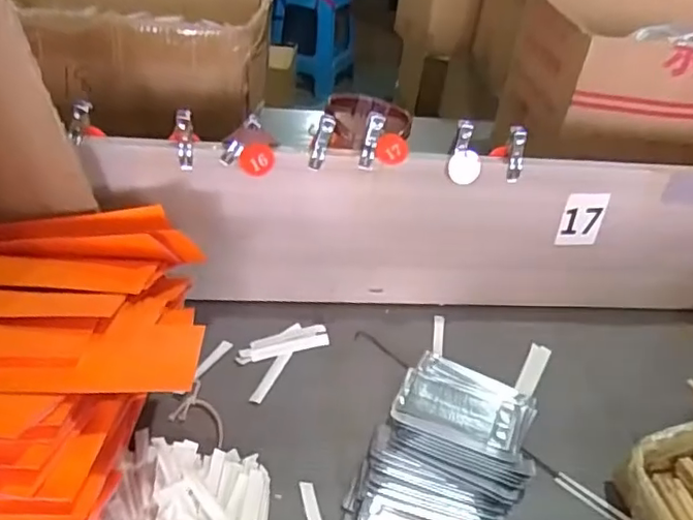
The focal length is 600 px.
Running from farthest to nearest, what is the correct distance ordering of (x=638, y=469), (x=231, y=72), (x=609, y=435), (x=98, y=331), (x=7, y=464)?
(x=231, y=72) > (x=609, y=435) > (x=638, y=469) > (x=98, y=331) > (x=7, y=464)

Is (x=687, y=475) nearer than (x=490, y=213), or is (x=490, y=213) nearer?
(x=687, y=475)

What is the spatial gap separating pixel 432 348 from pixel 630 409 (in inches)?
8.47

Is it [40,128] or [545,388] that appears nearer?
[40,128]

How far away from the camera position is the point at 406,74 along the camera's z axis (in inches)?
73.87

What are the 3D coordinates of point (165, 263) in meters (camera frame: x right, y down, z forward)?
(-0.173, 0.003, 0.577)

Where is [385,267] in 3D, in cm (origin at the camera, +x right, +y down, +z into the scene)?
(4.6, 0.9, 71.2)

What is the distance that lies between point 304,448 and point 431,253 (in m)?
0.27

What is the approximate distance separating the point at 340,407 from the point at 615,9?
34.74 inches

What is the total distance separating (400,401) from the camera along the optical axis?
0.61 meters

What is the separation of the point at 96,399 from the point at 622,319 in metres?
0.64

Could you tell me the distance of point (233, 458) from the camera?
0.54m

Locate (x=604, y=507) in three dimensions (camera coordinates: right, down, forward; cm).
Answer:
(23.4, 22.4, 54.9)

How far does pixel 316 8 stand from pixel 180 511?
215.5cm

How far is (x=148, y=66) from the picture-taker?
0.75 meters

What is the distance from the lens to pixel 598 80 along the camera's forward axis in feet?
2.60

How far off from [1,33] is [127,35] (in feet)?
0.88

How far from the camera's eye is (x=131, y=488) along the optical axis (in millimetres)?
509

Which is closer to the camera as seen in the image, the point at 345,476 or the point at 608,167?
the point at 345,476

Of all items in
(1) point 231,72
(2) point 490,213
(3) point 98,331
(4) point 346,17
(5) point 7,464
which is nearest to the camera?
(5) point 7,464

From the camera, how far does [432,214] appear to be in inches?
26.46

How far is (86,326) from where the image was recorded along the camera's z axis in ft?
1.50

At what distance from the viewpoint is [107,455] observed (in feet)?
1.45
